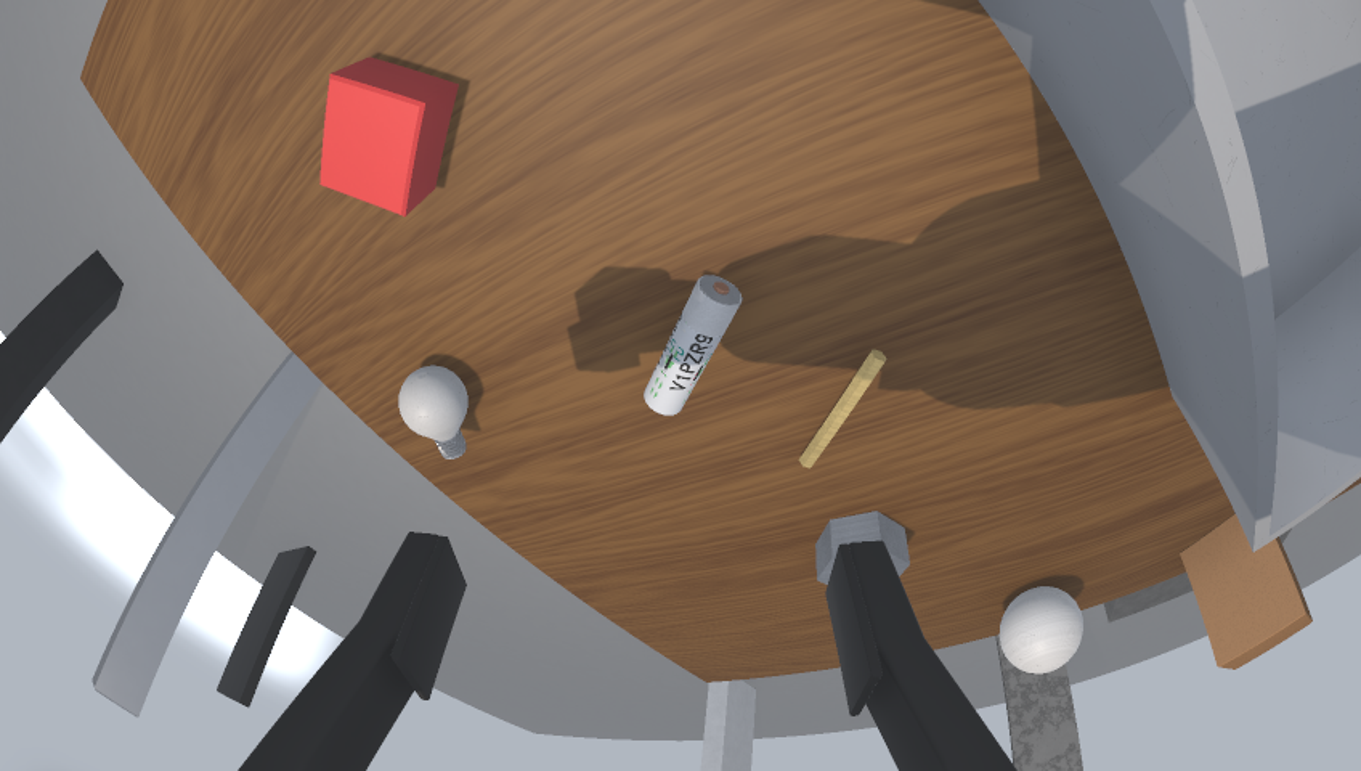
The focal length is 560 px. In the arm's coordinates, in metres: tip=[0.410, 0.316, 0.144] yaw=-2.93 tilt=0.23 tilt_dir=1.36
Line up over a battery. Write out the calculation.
Battery: pixel (692, 344)
Going straight down, the gripper lands at: (675, 362)
Error right in the picture ≈ 0.005 m
Error up in the picture ≈ 0.008 m
Picture right, in the arm's axes = (cos(yaw), sin(yaw)) = (cos(-2.93), sin(-2.93)) = (-0.978, -0.210)
Picture up, in the arm's axes = (-sin(yaw), cos(yaw)) = (0.210, -0.978)
Move = error right * picture right + error up * picture up = 0.005 * (-0.978, -0.210) + 0.008 * (0.210, -0.978) = (-0.003, -0.009) m
Target = tip + move = (0.410, 0.316) + (-0.003, -0.009) = (0.407, 0.307) m
Length of the move = sqrt((-0.003)^2 + (-0.009)^2) = 0.009 m
Lined up already (within 0.02 m)? 0.009 < 0.02, so yes
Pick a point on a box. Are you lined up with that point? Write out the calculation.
Box: pixel (1244, 593)
Going straight down, the gripper lands at: (675, 362)
Error right in the picture ≈ 0.345 m
Error up in the picture ≈ -0.111 m
Picture right, in the arm's axes = (cos(yaw), sin(yaw)) = (cos(-2.93), sin(-2.93)) = (-0.978, -0.210)
Picture up, in the arm's axes = (-sin(yaw), cos(yaw)) = (0.210, -0.978)
Move = error right * picture right + error up * picture up = 0.345 * (-0.978, -0.210) + (-0.111) * (0.210, -0.978) = (-0.361, 0.036) m
Target = tip + move = (0.410, 0.316) + (-0.361, 0.036) = (0.049, 0.352) m
Length of the move = sqrt((-0.361)^2 + 0.036^2) = 0.363 m
Lined up (within 0.02 m)? 0.363 >= 0.02, so no
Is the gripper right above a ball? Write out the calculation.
Ball: pixel (1040, 630)
Going straight down, the gripper lands at: (675, 362)
Error right in the picture ≈ 0.207 m
Error up in the picture ≈ -0.157 m
Picture right, in the arm's axes = (cos(yaw), sin(yaw)) = (cos(-2.93), sin(-2.93)) = (-0.978, -0.210)
Picture up, in the arm's axes = (-sin(yaw), cos(yaw)) = (0.210, -0.978)
Move = error right * picture right + error up * picture up = 0.207 * (-0.978, -0.210) + (-0.157) * (0.210, -0.978) = (-0.235, 0.110) m
Target = tip + move = (0.410, 0.316) + (-0.235, 0.110) = (0.175, 0.426) m
Length of the move = sqrt((-0.235)^2 + 0.110^2) = 0.259 m
Lined up (within 0.02 m)? 0.259 >= 0.02, so no
